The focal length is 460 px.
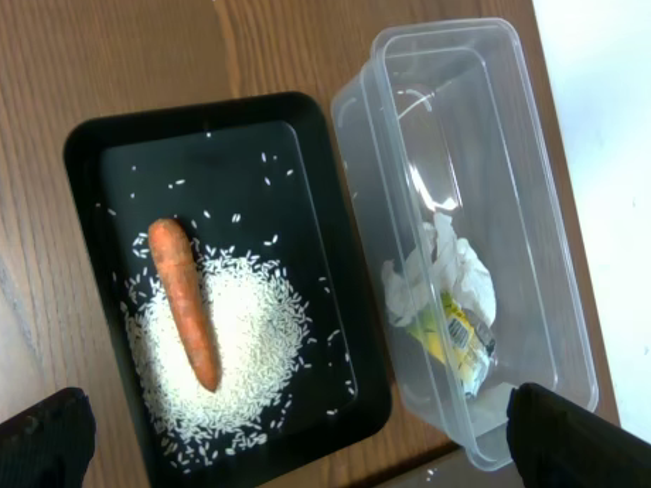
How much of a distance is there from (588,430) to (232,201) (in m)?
0.314

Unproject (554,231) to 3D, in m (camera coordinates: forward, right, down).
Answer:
(0.380, 0.183, -0.010)

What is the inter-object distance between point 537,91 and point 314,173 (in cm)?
29.0

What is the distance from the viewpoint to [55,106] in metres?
0.315

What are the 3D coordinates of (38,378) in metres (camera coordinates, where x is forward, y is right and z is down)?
(0.303, -0.198, 0.093)

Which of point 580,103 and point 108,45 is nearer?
point 108,45

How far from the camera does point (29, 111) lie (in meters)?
0.308

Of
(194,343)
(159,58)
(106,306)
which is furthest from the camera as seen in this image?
(159,58)

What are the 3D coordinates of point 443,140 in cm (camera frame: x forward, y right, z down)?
(44.7, 11.2, -9.9)

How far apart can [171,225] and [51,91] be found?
12.9 centimetres

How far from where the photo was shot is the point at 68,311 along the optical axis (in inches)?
12.30

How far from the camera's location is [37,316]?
0.305 metres

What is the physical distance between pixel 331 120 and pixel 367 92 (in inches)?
2.93

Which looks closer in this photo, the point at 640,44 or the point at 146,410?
the point at 146,410

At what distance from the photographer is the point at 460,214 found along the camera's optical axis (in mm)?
448

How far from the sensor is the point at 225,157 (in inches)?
14.15

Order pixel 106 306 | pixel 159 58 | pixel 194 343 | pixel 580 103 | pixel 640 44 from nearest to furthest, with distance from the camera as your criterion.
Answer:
pixel 106 306 < pixel 194 343 < pixel 159 58 < pixel 640 44 < pixel 580 103

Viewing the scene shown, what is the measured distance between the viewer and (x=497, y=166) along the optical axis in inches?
16.11

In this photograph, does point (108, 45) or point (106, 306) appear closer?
point (106, 306)

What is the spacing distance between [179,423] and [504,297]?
0.984 ft

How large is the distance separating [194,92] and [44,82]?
105 millimetres

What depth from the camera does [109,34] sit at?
1.088 ft

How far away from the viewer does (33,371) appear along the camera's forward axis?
0.991ft
